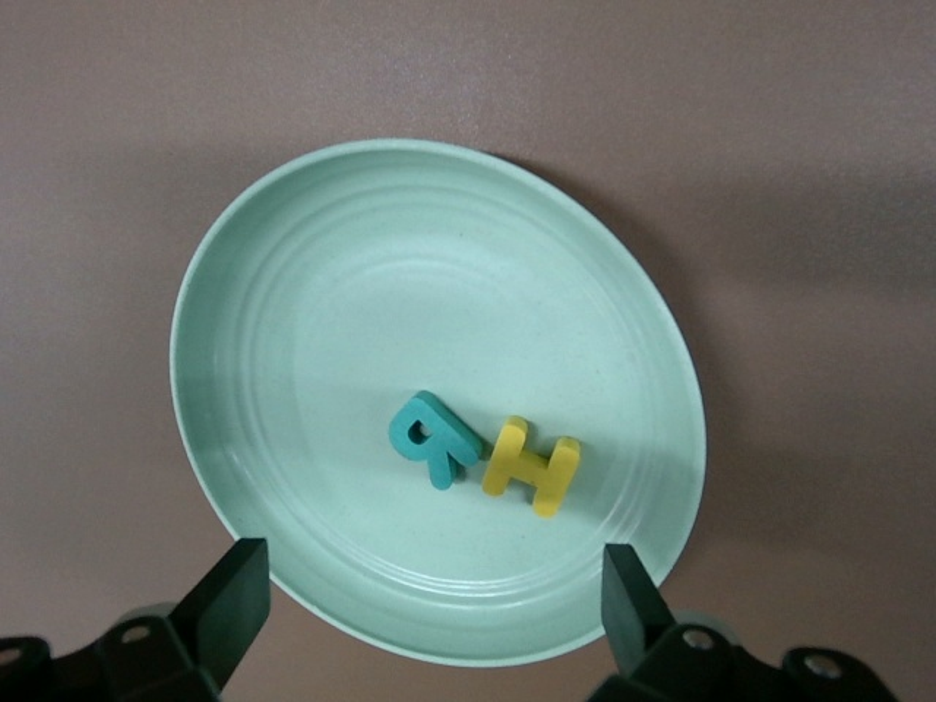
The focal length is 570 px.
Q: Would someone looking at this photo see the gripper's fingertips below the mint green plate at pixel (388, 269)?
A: yes
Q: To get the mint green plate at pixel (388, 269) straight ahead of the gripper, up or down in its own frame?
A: up
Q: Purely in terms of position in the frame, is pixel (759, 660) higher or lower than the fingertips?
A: lower
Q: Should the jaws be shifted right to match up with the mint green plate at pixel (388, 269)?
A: no
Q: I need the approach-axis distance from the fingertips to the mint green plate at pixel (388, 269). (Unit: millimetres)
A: 51 millimetres
